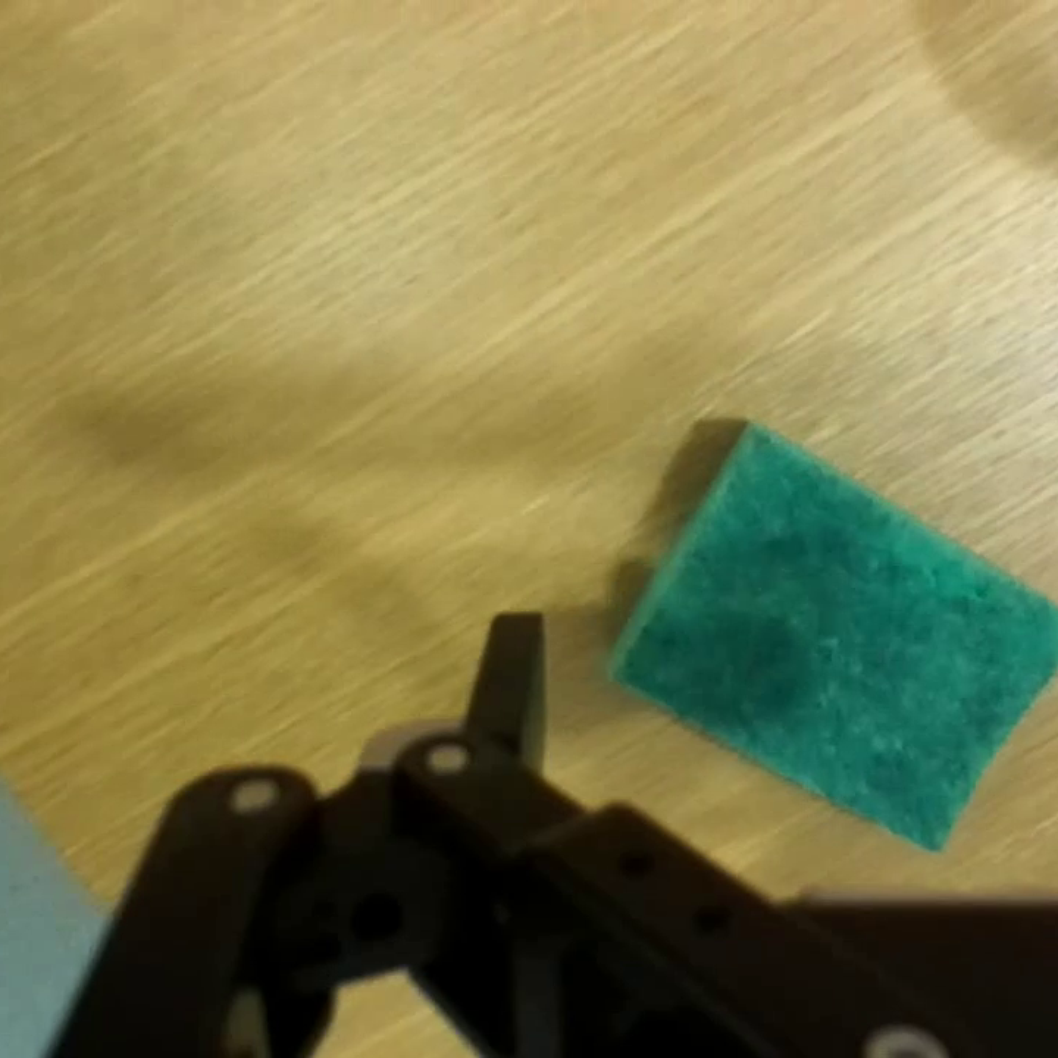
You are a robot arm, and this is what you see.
<question>distance from the counter at 297,222 to the sponge at 848,641? (in inches) A rough figure will do.</question>
<answer>Approx. 6 inches.</answer>
<question>How far from the camera would you say the sponge at 848,641 is? (in inches) A rough figure will do.</question>
<answer>Approx. 9 inches.</answer>
<question>How far does the counter at 297,222 lie from the point of view of this shot? (in inches) A rough figure will do.</question>
<answer>Approx. 9 inches.</answer>
